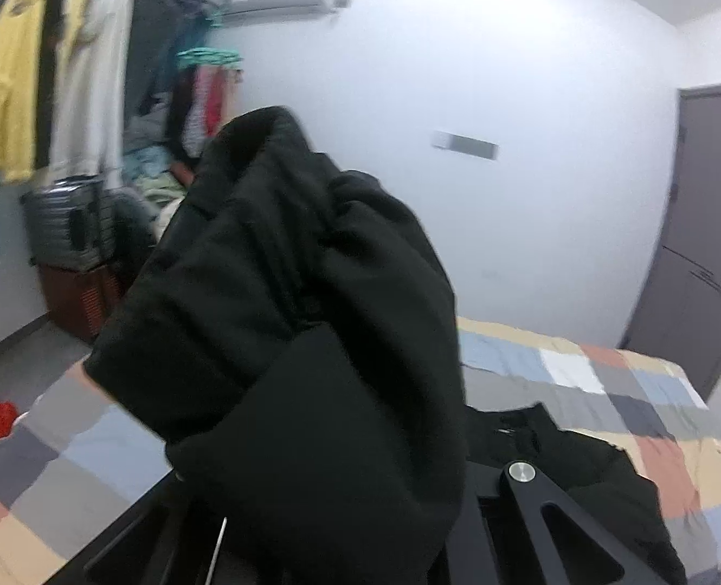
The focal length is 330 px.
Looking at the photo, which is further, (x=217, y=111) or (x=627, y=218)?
(x=627, y=218)

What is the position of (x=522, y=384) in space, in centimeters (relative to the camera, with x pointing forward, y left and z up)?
(71.6, -39.0, -22.2)

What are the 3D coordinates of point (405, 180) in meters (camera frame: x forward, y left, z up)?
(1.710, -0.244, 0.599)

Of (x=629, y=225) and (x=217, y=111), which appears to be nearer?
(x=217, y=111)

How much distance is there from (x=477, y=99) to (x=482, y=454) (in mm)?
1667

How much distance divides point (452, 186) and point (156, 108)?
1.672 m

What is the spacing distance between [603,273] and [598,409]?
4.639 ft

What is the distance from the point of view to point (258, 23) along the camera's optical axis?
57.06 inches

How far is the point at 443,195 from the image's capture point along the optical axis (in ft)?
5.583

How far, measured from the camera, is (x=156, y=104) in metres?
1.355

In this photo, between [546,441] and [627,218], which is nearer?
[546,441]

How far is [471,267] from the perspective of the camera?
182.2cm

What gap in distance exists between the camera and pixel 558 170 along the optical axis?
4.939 feet

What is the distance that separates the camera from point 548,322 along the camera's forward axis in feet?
6.038

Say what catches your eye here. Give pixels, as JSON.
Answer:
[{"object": "suitcase", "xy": [68, 220]}]

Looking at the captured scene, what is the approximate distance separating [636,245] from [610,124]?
0.743 metres

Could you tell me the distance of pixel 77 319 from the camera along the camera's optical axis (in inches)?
50.81

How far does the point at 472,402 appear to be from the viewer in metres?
0.648
